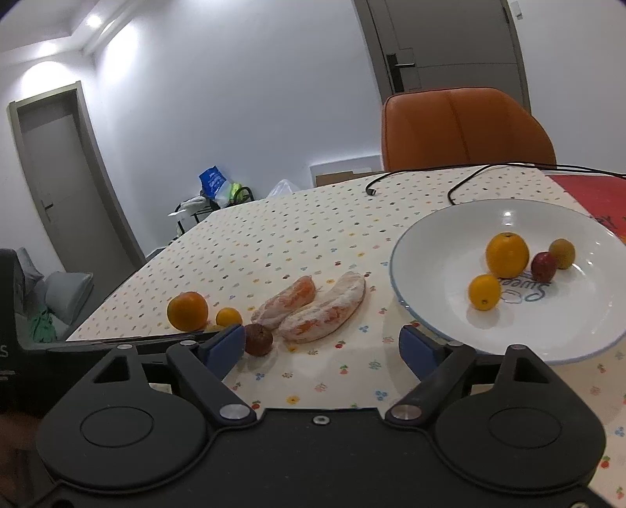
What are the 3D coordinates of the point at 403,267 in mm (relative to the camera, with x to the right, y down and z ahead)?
(62, 7, 214)

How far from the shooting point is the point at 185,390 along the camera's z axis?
68 mm

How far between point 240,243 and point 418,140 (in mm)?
433

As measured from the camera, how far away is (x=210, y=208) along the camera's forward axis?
6.646ft

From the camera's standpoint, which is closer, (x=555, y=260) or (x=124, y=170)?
(x=555, y=260)

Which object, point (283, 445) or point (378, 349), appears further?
point (378, 349)

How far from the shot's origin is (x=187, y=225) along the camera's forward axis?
2.185 meters

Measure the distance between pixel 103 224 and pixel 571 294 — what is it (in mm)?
3072

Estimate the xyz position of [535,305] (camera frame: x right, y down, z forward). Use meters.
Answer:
(0.160, 0.035, 0.174)

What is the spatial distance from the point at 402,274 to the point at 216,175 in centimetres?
199.2

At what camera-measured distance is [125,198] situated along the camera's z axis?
2.322 m

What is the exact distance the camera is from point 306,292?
0.843ft

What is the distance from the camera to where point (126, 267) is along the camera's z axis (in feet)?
8.017

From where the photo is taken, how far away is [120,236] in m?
2.359

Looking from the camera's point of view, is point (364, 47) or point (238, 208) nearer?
point (238, 208)

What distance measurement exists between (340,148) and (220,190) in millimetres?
857

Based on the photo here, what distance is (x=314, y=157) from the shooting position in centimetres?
177.8

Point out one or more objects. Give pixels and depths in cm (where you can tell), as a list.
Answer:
- red mat (587, 192)
- brownish fruit (562, 253): 18.1 cm
- small yellow citrus (484, 292): 17.8 cm
- red fruit (544, 267): 18.0 cm
- white plate (438, 250): 24.5 cm
